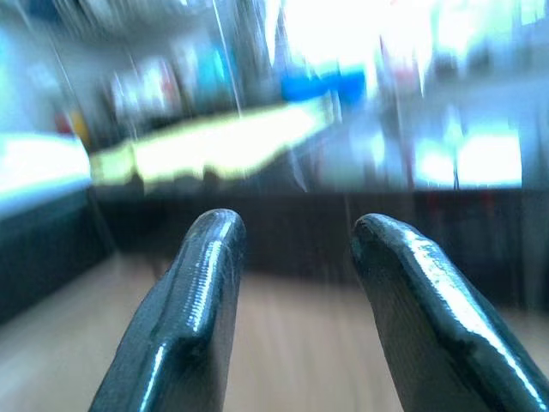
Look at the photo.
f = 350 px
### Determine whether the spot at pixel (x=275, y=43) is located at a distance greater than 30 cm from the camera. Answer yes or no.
yes

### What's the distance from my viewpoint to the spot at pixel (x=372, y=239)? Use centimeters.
8.7 cm

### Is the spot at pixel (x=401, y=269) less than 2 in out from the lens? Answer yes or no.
no

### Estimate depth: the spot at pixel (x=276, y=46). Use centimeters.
75.5 cm

